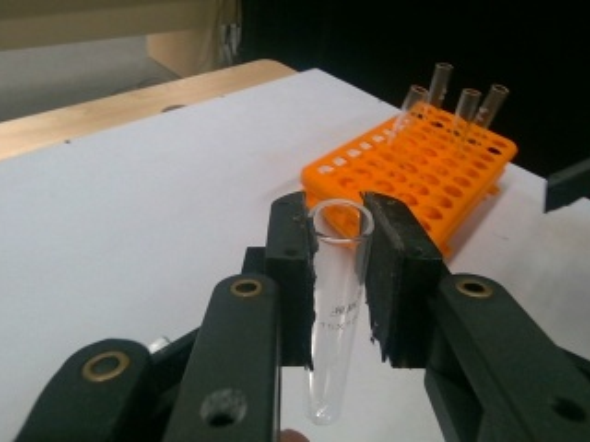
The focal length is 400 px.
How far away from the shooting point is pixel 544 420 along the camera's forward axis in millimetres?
47

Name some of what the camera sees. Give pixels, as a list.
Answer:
- clear glass tube (334, 304)

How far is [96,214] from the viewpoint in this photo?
328 mm

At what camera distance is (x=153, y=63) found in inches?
82.33

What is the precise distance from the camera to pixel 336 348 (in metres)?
0.10

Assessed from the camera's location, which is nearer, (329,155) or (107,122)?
(329,155)

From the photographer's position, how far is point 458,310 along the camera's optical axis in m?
0.07

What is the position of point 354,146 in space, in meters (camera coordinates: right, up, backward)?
(0.057, 0.071, -0.382)

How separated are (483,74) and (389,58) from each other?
0.962 ft

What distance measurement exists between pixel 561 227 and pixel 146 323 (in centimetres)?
40.9

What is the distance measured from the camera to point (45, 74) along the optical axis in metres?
1.82

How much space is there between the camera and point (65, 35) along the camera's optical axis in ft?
4.60

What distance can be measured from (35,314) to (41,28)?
1467mm

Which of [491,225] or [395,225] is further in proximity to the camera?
[491,225]

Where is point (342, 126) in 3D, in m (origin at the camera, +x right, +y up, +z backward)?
(0.059, 0.120, -0.506)

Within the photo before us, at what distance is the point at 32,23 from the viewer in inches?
51.65

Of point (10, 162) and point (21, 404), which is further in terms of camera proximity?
point (10, 162)

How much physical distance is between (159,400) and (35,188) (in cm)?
34.4
